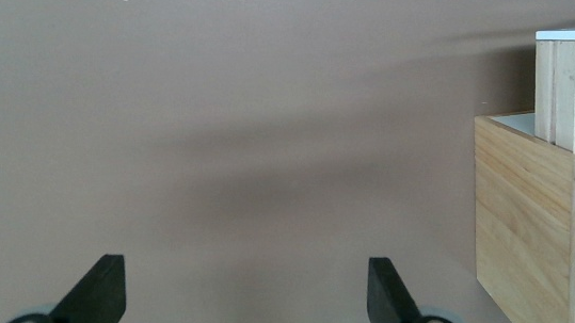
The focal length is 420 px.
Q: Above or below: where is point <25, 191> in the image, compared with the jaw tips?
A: Above.
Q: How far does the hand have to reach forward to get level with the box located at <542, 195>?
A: 26.8 cm.
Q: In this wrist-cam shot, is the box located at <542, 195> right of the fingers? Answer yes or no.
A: Yes.
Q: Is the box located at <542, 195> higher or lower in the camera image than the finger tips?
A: Higher.
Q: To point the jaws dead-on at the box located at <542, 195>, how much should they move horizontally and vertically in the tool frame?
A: 29.5 cm right, 5.4 cm down.
